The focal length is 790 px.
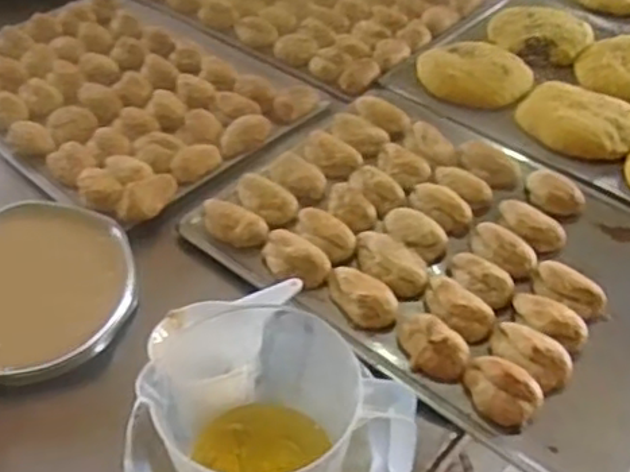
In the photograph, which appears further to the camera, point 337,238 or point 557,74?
point 557,74

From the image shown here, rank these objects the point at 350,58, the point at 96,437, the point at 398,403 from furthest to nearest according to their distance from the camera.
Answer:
1. the point at 350,58
2. the point at 96,437
3. the point at 398,403

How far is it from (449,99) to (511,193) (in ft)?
0.562

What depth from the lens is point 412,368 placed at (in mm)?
654

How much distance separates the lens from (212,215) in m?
0.767

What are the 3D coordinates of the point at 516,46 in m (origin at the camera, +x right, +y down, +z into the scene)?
(0.261, -0.247, 1.023)

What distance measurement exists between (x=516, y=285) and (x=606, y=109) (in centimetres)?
28.7

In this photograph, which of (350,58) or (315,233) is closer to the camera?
(315,233)

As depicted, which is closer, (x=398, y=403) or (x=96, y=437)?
(x=398, y=403)

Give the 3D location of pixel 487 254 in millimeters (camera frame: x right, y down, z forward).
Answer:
(162, 17, 753)

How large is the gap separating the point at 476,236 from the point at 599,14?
1.782 feet

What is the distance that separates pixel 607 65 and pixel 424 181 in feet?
1.081

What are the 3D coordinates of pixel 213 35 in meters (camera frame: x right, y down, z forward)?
(-0.138, -0.273, 1.050)

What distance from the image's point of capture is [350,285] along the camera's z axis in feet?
2.293

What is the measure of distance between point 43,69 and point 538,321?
669 mm

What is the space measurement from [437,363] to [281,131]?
349mm

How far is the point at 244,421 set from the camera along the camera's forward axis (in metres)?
0.587

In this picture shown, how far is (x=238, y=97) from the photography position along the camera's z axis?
90.8 cm

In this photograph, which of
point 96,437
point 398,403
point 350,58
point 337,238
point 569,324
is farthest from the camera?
point 350,58

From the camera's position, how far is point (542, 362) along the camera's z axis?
64.8cm

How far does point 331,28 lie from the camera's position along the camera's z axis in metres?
1.049

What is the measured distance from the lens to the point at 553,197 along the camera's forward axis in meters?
0.803

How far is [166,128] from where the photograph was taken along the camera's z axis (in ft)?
2.867
